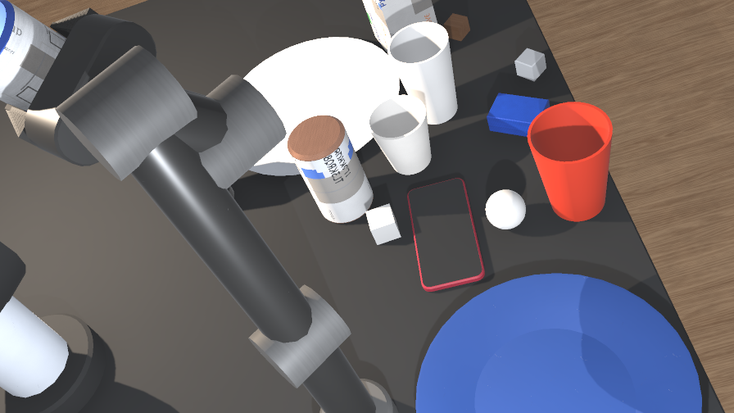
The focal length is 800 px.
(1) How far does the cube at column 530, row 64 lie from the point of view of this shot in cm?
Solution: 97.4
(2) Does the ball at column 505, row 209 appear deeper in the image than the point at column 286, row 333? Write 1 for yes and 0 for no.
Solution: 1
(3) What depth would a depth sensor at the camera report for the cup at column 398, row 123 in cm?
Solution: 95.7
